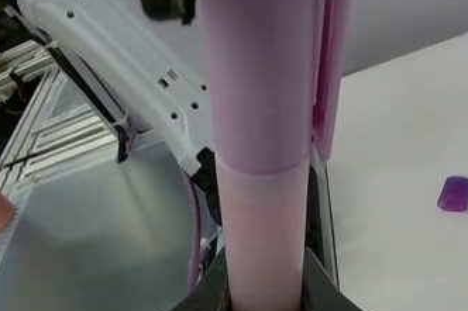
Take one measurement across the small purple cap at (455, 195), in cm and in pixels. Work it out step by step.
Real size ~ 3.6 cm
Opposite edges: (450, 212), (462, 176)
Size in the image = sqrt((462 - 450)**2 + (212 - 176)**2) = 38 px
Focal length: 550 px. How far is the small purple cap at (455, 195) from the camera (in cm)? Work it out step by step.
Distance from the camera = focal length * real size / size in the image = 550 * 3.6 / 38 = 52.1 cm
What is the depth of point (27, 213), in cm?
81.6
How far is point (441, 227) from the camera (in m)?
0.492
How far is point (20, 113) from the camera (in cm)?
125.6
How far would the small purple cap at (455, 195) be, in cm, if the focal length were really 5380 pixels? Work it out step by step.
Distance from the camera = focal length * real size / size in the image = 5380 * 3.6 / 38 = 509.7 cm
